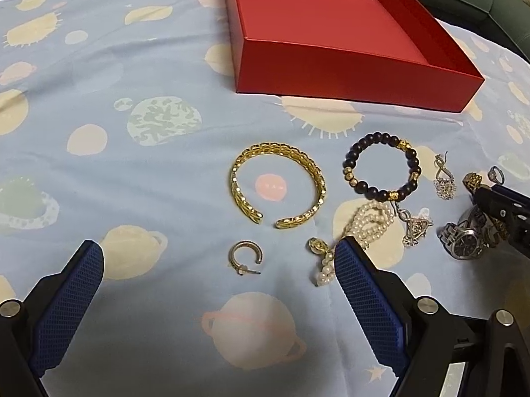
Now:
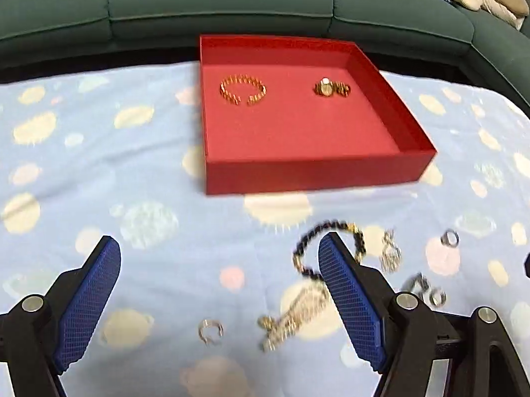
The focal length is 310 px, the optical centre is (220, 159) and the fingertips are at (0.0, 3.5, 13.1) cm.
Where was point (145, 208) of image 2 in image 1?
[159, 103]
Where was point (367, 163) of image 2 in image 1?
[417, 75]
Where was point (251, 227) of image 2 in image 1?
[292, 129]
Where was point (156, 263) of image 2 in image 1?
[172, 165]
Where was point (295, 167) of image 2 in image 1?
[341, 67]
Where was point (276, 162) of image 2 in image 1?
[325, 51]
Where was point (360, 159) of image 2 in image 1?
[412, 64]
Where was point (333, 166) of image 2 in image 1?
[380, 73]
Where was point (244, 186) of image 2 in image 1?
[281, 86]
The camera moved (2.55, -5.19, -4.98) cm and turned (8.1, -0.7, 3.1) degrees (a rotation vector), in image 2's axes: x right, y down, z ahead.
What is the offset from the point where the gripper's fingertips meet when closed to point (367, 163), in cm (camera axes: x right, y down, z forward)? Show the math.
Same point in image 1: (417, 75)
Lens distortion: too large to triangulate
Depth ≈ 26.3 cm
Right of the camera ≈ 13.5 cm
Down from the camera ≈ 0.4 cm
From the fingertips = (right, down, depth) - fingertips = (13.5, 0.4, 26.3) - (0.0, 3.5, 13.1) = (13.5, -3.1, 13.2) cm
Between the fingers? no
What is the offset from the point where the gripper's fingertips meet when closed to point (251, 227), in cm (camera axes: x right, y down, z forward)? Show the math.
Same point in image 1: (292, 129)
Lens distortion: small
Without the rotation = (292, 129) rotated by (-8.1, 0.7, -3.1) degrees = (295, 169)
Shift in y = 169 - 227 = -58 px
Pixels from centre = 169 - 159 = 10 px
Depth = (focal length · move down - pixels from centre · move ahead) / shift = (310 · (-5.19) - 10 · (-4.98)) / (-58) = (-1608.9 - (-49.8)) / (-58) = -1559.1 / (-58) = 26.9 cm
Right of the camera = (x - centre x) · depth / focal length = (251 - 220) · 26.9 / 310 = 2.7 cm
Down from the camera = (y - centre y) · depth / focal length = (227 - 159) · 26.9 / 310 = 5.9 cm
From the fingertips = (right, down, depth) - fingertips = (2.7, 5.9, 26.9) - (0.0, 3.5, 13.1) = (2.7, 2.4, 13.8) cm
Between the fingers? no
